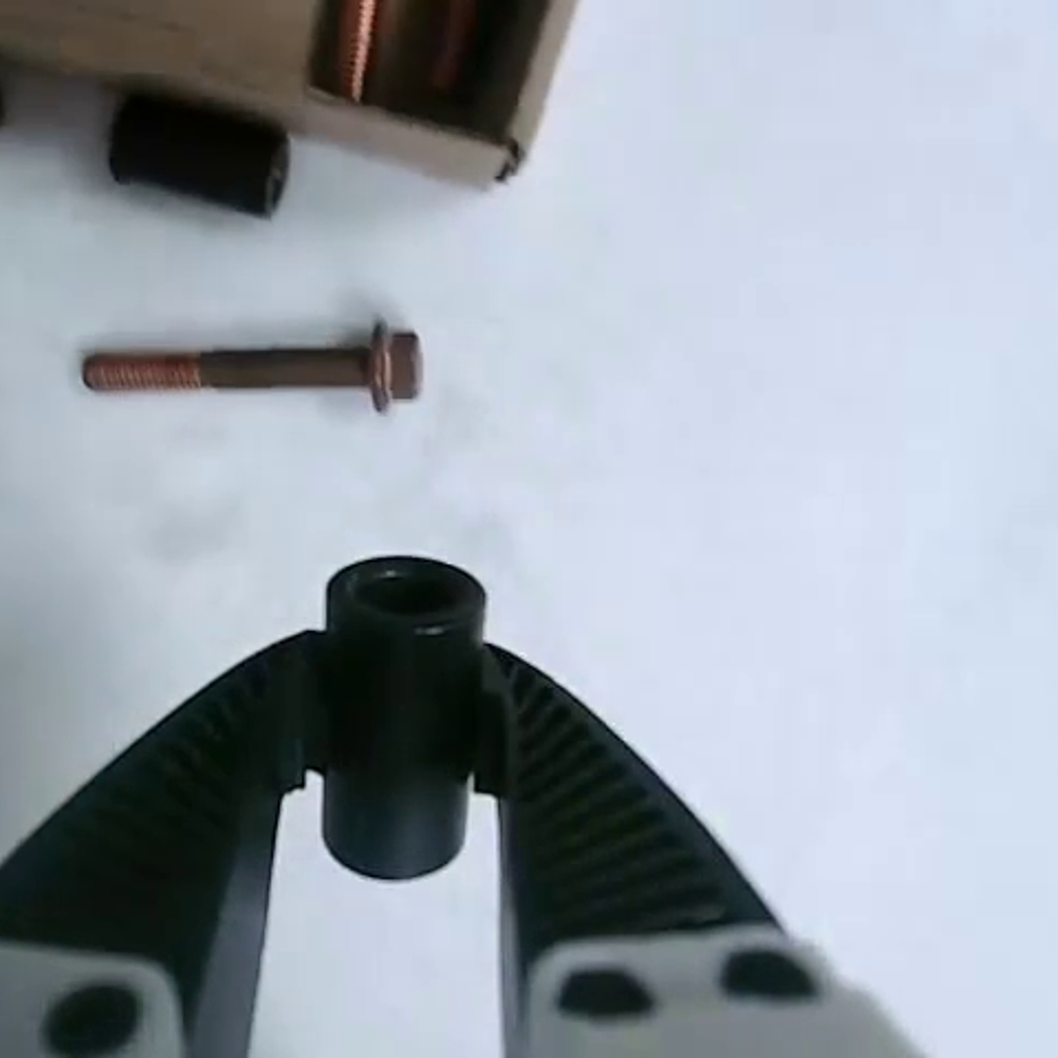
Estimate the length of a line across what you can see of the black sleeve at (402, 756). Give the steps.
Physical size ≈ 4.3 cm
Edges: (396, 880), (412, 559)
Size in pixels = √((412 − 396)² + (880 − 559)²) = 321 px
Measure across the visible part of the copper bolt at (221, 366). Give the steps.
Physical size ≈ 7.5 cm
Edges: (82, 366), (422, 366)
Size in pixels = 422 − 82 = 340 px
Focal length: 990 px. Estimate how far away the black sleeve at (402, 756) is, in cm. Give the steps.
Distance = focal length × physical size / size in pixels = 990 × 4.3 / 321 = 13.3 cm
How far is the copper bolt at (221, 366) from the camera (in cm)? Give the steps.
Distance = focal length × physical size / size in pixels = 990 × 7.5 / 340 = 21.8 cm
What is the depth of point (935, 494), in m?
0.231
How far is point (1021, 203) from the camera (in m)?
0.216
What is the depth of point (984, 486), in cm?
23.0
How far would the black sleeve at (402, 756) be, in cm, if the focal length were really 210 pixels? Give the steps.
Distance = focal length × physical size / size in pixels = 210 × 4.3 / 321 = 2.8 cm
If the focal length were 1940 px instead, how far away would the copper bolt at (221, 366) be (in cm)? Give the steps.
Distance = focal length × physical size / size in pixels = 1940 × 7.5 / 340 = 42.8 cm
